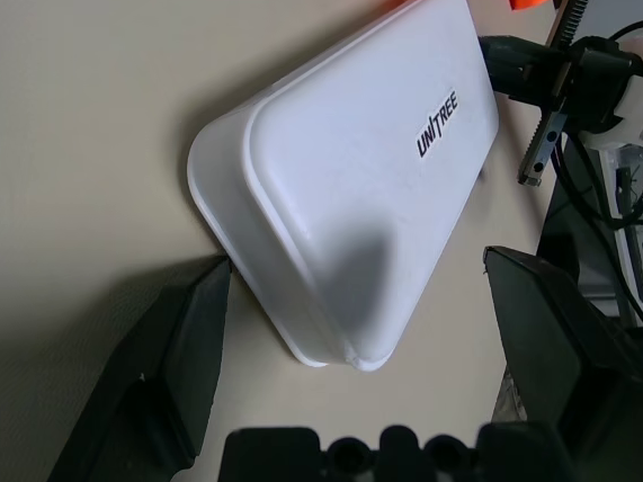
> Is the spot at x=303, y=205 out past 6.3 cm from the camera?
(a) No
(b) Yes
b
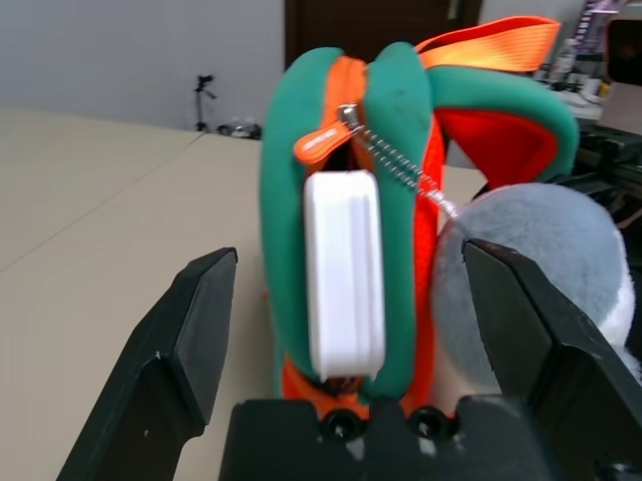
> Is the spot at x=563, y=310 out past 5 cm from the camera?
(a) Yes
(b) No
a
